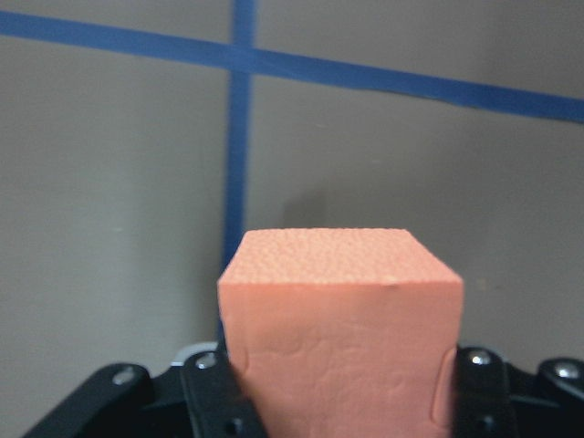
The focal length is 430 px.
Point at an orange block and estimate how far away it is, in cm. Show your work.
Position in the image: (341, 318)
Edges: (225, 333), (457, 333)
Apparent span = 457 − 225 = 232 px
Actual span ≈ 5.6 cm
Distance = focal length × actual span / apparent span = 430 × 5.6 / 232 = 10.4 cm
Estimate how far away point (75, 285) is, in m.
0.206
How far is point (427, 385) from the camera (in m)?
0.099
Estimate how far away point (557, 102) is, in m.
0.173
